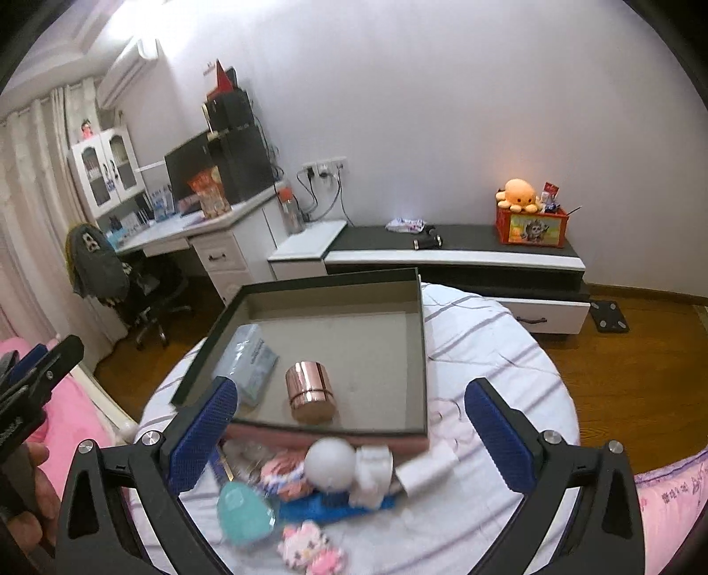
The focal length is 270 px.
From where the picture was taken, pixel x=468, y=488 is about eighteen centimetres away.
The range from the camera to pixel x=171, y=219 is one hundred sixty-five centimetres.
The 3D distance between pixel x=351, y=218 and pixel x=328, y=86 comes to seventy-four centimetres.
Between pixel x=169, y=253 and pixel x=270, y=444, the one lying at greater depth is pixel x=169, y=253.
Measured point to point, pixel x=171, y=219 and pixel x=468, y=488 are two hundred nineteen centimetres apart.
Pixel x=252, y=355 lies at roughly thirty-one centimetres from the camera.
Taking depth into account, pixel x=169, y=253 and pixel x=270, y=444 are one hundred ninety-seven centimetres apart.
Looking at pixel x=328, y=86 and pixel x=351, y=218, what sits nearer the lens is pixel x=328, y=86.
